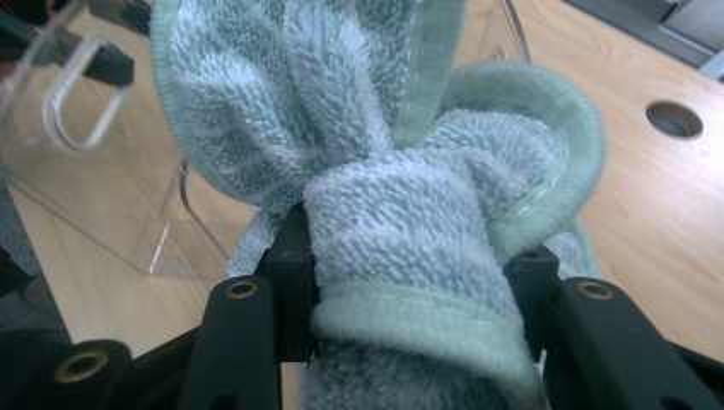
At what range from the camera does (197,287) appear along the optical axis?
0.27 metres

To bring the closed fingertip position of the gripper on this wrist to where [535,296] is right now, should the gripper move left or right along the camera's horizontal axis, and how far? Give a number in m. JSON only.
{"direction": "right", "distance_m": 0.027}

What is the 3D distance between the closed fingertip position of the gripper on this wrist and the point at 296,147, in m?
0.04

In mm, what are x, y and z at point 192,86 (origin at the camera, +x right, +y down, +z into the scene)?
(-36, -25, 80)

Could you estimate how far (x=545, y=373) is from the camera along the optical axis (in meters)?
0.07

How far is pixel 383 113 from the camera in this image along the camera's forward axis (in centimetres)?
7.8

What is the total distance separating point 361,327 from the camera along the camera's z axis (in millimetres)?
63

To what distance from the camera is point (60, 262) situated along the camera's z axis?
0.28m

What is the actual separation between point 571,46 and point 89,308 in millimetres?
519

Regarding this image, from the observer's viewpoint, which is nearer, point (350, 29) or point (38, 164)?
point (350, 29)

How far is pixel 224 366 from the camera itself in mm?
52

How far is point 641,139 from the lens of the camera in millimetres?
343

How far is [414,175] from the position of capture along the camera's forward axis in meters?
0.07

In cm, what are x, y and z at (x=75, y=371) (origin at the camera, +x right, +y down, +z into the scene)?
(-4.1, 2.4, 5.4)

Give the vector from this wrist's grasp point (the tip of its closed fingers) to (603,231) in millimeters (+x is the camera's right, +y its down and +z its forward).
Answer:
(185, 15, 183)

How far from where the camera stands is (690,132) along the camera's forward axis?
0.35m

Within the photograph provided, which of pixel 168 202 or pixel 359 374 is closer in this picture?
pixel 359 374

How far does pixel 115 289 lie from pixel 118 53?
0.17m

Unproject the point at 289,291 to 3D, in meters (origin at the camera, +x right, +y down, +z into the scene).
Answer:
(-0.014, 0.017, 0.073)

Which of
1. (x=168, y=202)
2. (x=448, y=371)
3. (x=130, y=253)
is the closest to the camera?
(x=448, y=371)

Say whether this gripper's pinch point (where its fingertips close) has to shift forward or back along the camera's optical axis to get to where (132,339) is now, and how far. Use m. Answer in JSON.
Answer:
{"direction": "forward", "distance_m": 0.143}

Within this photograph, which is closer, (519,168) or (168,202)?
(519,168)

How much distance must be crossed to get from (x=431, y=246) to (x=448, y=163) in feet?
0.06

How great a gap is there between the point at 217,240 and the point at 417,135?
0.821 ft

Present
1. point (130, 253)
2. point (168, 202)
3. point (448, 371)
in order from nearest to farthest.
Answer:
point (448, 371)
point (130, 253)
point (168, 202)

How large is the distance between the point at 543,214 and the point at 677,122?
0.40 m
